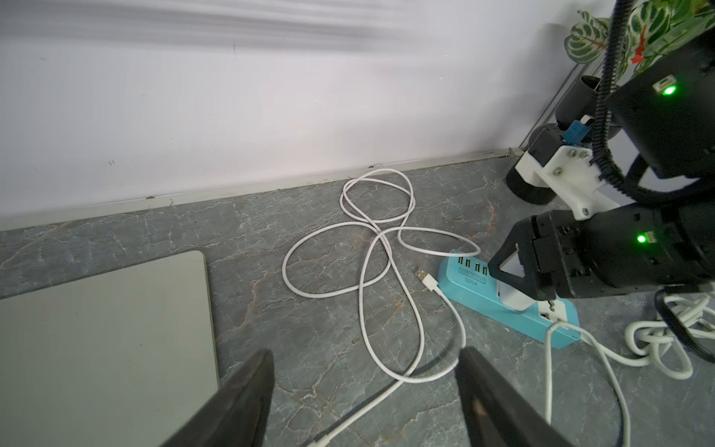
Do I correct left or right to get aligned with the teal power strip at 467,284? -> Right
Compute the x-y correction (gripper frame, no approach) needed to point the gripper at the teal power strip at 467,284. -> Right: 12.8 centimeters and down: 10.9 centimeters
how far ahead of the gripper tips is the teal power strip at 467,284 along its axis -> Approx. 17.0 centimeters
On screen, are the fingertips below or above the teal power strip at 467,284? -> Below
